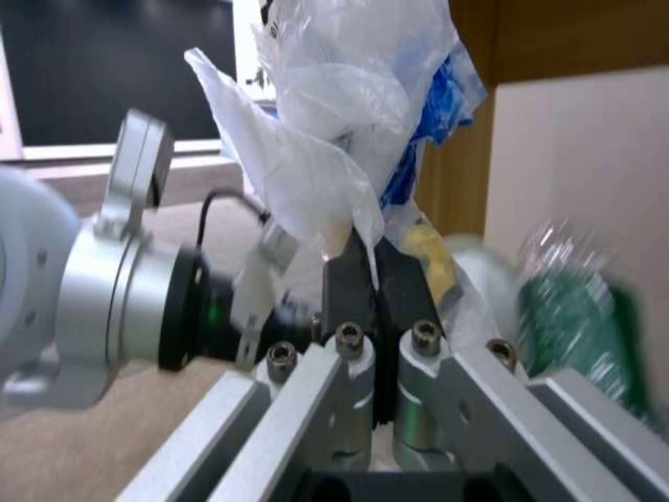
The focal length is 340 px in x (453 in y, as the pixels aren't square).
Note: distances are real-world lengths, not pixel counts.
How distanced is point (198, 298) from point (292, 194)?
0.095 meters

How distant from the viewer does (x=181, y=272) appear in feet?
0.621

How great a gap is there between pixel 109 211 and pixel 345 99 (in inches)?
5.70

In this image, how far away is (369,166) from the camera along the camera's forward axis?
0.130m

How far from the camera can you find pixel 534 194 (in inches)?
36.19

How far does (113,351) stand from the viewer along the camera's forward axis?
0.175 metres

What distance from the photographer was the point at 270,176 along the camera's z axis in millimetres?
131

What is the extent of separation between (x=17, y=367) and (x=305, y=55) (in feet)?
0.588

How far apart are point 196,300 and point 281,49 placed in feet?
0.381

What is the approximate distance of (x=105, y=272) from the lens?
0.170 meters

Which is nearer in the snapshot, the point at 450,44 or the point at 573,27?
the point at 450,44

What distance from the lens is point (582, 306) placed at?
0.159 m

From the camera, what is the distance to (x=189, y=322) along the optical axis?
0.187m

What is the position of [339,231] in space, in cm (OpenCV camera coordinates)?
(0.2, -0.6, 13.3)

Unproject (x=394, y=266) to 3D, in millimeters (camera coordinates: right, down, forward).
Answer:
(21, 4, 120)

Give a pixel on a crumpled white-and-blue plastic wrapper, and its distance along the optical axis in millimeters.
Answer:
[334,139], 127 millimeters

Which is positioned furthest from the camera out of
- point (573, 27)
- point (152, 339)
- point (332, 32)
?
point (573, 27)
